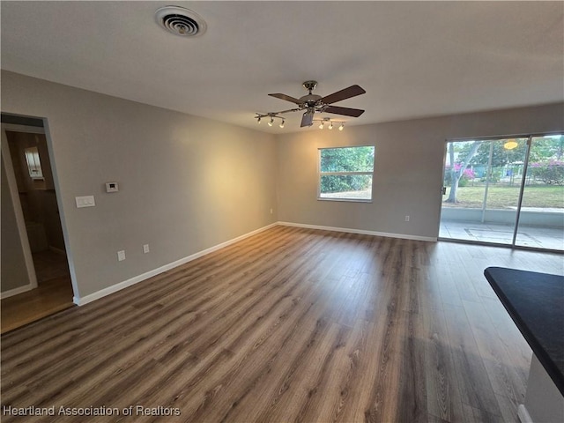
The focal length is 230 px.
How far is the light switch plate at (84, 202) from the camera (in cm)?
263.6
